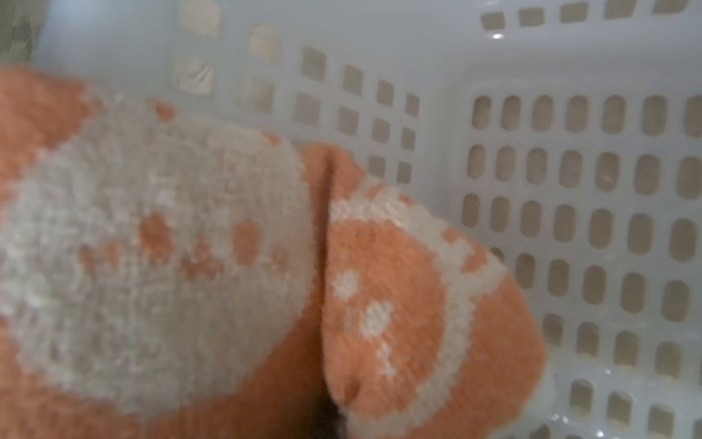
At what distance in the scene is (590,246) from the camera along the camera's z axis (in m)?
0.11

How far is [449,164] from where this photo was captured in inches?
5.11

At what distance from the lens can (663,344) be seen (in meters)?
0.10

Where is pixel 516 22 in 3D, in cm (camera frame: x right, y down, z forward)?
(5.2, -5.8, 10.8)

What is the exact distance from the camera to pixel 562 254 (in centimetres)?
11.5

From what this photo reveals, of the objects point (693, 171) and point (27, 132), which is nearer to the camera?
point (27, 132)

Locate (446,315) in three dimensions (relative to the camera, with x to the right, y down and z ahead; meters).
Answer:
(0.019, 0.017, 0.073)

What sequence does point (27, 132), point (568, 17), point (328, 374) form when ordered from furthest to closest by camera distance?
1. point (568, 17)
2. point (328, 374)
3. point (27, 132)

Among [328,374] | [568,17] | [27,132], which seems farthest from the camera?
[568,17]

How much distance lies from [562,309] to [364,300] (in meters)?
0.08

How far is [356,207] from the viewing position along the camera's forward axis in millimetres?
85

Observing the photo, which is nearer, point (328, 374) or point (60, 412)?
point (60, 412)

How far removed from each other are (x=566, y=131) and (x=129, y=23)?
0.385ft

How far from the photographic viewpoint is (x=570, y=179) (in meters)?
0.11

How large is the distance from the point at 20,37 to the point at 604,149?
436 millimetres

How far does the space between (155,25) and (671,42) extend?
12.5cm

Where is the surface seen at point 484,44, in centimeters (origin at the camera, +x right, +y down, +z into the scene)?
(4.4, -5.4, 11.5)

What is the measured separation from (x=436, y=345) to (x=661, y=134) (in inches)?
3.49

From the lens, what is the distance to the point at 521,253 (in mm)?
121

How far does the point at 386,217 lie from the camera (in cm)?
8.2

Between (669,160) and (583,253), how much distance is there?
3.4 cm

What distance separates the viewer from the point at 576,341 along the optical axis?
0.374 ft

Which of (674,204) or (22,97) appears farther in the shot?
(674,204)
